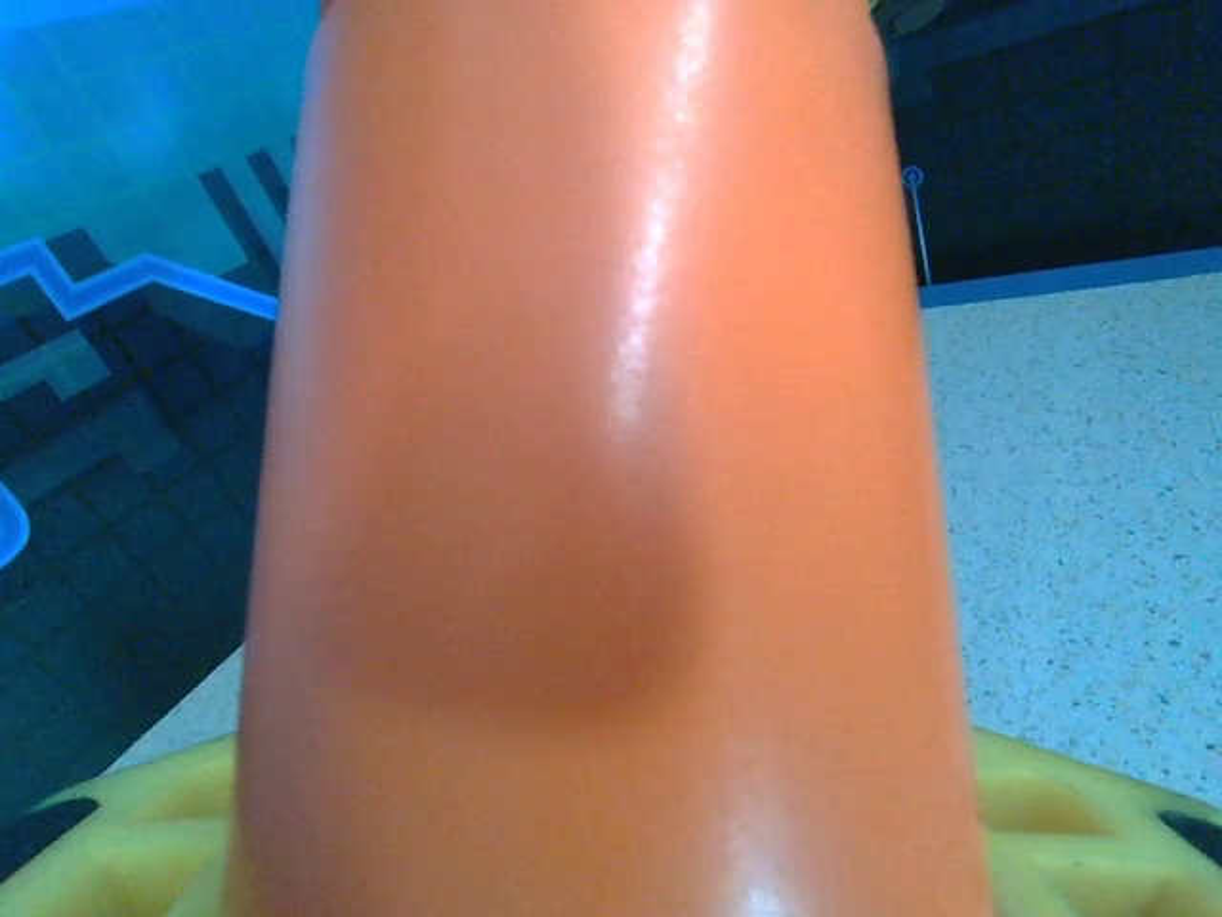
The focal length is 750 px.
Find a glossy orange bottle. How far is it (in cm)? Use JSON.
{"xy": [604, 650], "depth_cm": 4.3}
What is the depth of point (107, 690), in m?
0.475
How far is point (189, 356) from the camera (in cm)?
52.2
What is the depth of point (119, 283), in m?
0.487
